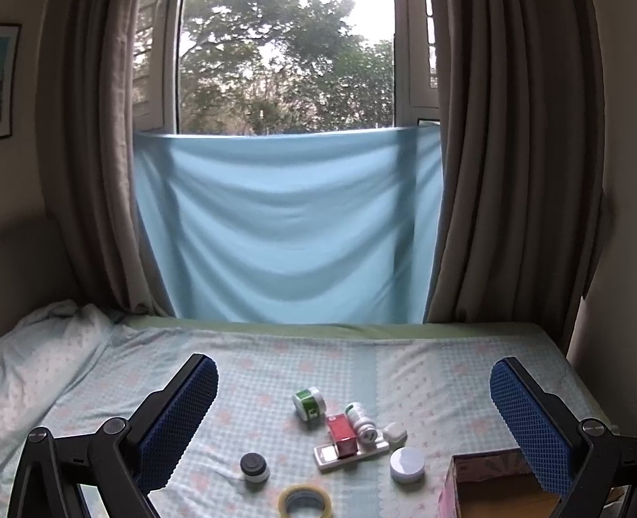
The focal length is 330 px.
Q1. Tell me which of the surface at (185, 154) and the surface at (168, 303) sits nearer to the lens.
A1. the surface at (185, 154)

Q2. how far apart the surface at (168, 303) and the surface at (399, 233)
A2. about 1.05 meters

Q3. How far away from the viewer does the surface at (386, 218) sit?
A3. about 1.14 meters

Q4. Let me know whether the surface at (352, 304) is farther from the camera than 2 meters.
A4. no

